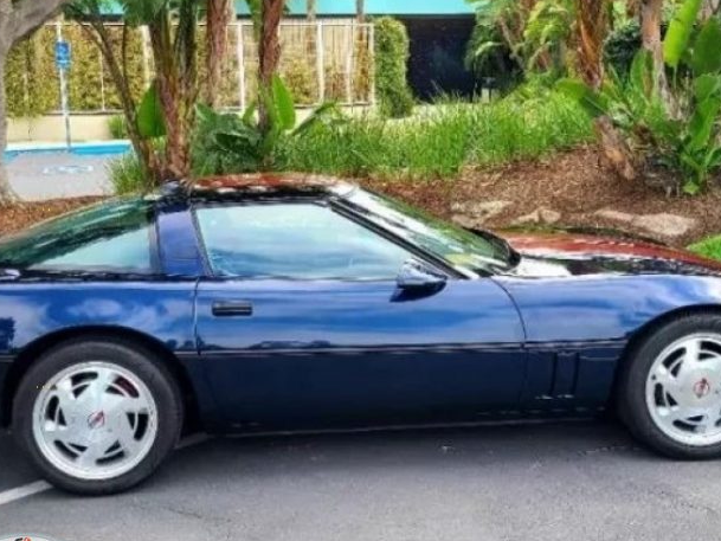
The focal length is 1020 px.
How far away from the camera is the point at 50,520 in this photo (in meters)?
3.94

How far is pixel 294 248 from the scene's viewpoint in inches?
169

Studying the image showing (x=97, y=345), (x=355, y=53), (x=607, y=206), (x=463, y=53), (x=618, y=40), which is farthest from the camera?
(x=463, y=53)

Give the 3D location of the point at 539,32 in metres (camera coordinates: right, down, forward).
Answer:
(3.68, -4.89, 20.68)

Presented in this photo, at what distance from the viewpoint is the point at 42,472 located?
411 cm

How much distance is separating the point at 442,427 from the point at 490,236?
103 centimetres

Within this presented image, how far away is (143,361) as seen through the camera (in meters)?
4.08

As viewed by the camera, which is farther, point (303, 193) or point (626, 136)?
point (626, 136)

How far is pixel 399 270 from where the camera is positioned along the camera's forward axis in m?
4.22

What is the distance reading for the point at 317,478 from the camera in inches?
169

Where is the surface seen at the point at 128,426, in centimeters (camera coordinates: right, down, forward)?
(-93, 62, 411)

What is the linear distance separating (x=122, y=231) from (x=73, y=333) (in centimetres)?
51

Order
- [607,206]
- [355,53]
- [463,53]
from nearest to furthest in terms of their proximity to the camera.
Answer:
[607,206]
[355,53]
[463,53]

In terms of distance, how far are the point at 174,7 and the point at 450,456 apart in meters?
7.08

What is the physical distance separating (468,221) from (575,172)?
5.07 feet

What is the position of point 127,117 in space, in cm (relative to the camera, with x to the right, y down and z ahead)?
(-237, -155, 1029)

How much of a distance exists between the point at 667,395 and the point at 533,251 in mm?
908

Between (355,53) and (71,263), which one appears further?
(355,53)

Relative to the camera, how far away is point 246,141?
9.62 metres

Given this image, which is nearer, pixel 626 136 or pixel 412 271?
pixel 412 271

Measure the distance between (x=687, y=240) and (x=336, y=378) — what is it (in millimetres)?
4430

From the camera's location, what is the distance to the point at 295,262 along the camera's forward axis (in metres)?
4.25

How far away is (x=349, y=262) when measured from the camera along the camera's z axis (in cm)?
425
